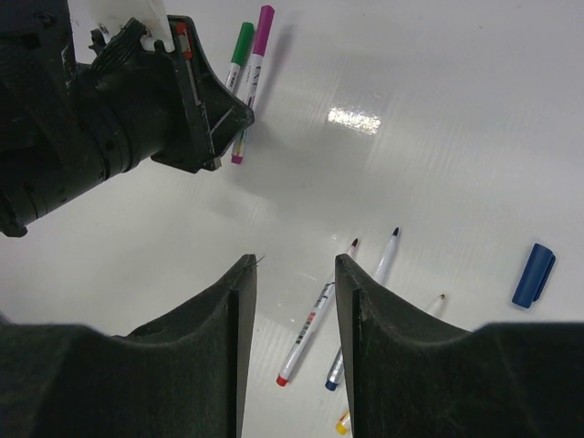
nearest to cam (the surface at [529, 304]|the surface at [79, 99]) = The surface at [79, 99]
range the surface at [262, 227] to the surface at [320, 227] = 2.2 inches
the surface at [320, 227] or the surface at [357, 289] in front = The surface at [357, 289]
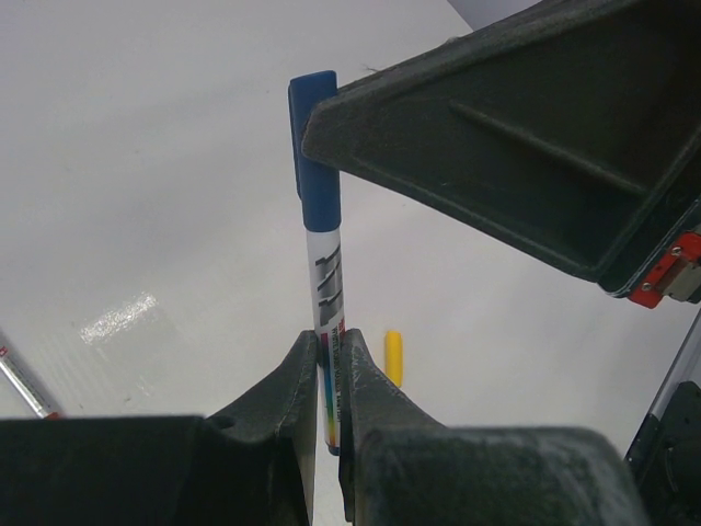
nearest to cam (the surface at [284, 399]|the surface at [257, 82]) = The surface at [284, 399]
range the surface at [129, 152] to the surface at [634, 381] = 19.6 inches
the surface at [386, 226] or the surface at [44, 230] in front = The surface at [44, 230]
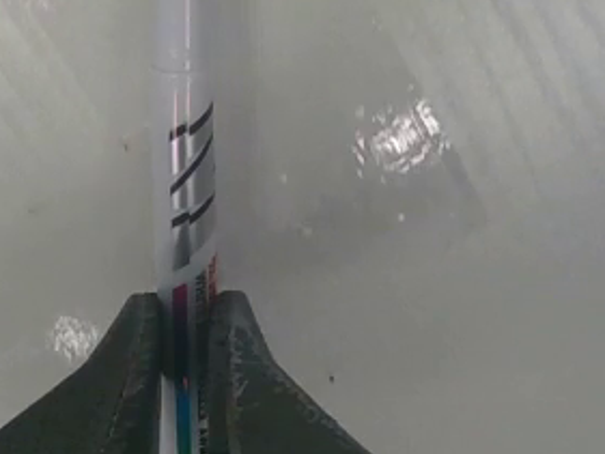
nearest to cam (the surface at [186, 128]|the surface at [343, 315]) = The surface at [186, 128]
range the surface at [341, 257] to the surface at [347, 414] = 1.4 inches
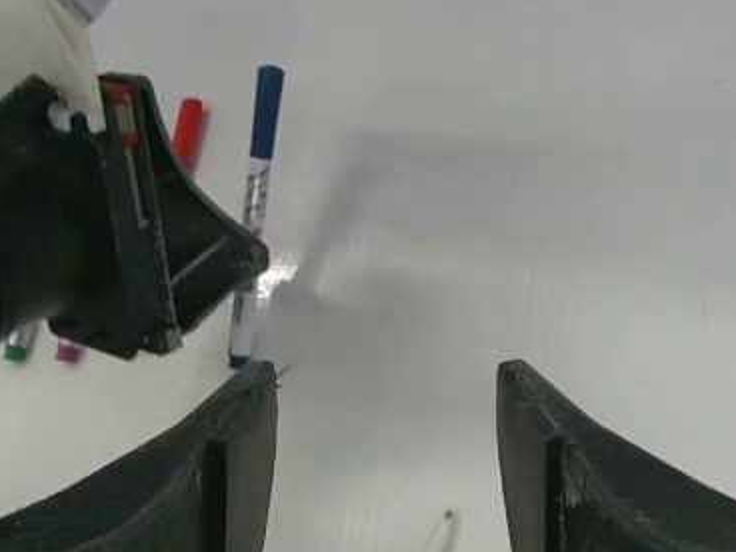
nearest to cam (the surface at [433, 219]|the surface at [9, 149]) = The surface at [9, 149]
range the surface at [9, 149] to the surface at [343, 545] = 8.1 inches
